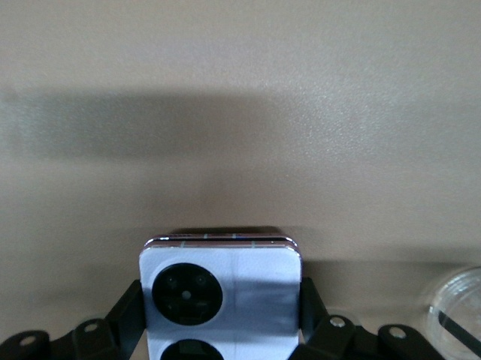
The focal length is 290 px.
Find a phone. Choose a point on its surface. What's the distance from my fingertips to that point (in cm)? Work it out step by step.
Where the fingertips would meet: pixel (223, 286), depth: about 16.4 cm
Phone: pixel (220, 295), depth: about 13.5 cm
Ahead = object depth - fingertip depth = 13.5 - 16.4 = -2.9 cm
Right of the fingertips: about 0.1 cm
Down from the fingertips: about -0.7 cm
Straight-line distance = sqrt(ahead^2 + right^2 + down^2) = sqrt((-2.9)^2 + 0.1^2 + (-0.7)^2) = 3.0 cm
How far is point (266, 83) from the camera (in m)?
0.14
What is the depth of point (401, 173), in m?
0.14
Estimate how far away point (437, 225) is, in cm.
14.9
